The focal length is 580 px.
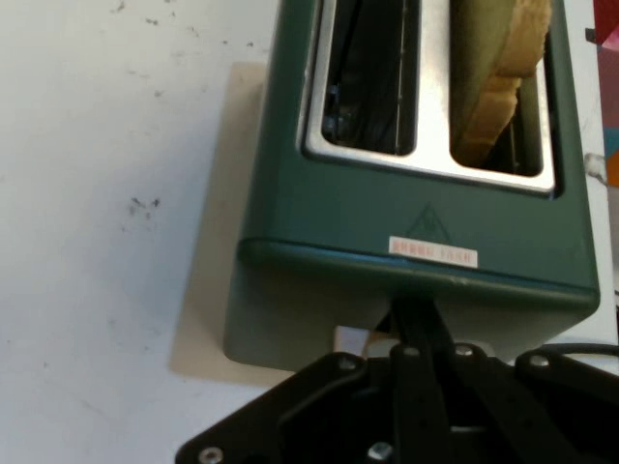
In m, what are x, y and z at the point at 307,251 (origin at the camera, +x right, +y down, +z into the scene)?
(-0.001, 0.007, 0.189)

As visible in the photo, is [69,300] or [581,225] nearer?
[581,225]

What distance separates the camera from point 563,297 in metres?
0.197

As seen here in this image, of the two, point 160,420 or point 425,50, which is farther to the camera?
point 160,420

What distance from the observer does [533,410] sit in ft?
0.359

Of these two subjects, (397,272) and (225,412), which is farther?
(225,412)

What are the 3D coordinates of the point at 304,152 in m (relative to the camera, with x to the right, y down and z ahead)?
(-0.002, -0.028, 0.205)

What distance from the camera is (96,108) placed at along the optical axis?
38.9 centimetres

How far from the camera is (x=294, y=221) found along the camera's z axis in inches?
7.57

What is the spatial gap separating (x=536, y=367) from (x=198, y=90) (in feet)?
1.075

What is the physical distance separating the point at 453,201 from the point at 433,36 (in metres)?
0.077

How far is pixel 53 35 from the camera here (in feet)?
1.345

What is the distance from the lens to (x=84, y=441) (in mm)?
303

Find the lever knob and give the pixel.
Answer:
(349, 340)

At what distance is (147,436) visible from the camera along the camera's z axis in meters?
0.308

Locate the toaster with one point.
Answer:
[415,222]

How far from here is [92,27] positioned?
417mm

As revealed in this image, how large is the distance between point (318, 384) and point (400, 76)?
6.26 inches

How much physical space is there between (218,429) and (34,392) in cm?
23.9
